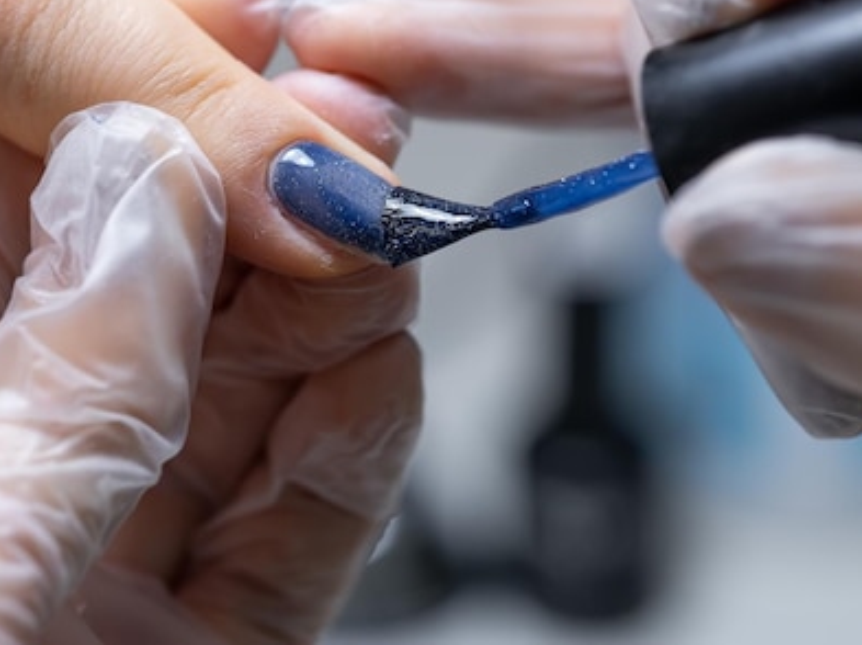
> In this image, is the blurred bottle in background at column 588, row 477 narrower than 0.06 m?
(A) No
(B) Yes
B
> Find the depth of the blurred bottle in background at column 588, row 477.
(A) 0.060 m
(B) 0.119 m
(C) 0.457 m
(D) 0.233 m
C
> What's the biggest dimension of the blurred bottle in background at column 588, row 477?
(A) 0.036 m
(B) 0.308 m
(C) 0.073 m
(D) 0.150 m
C
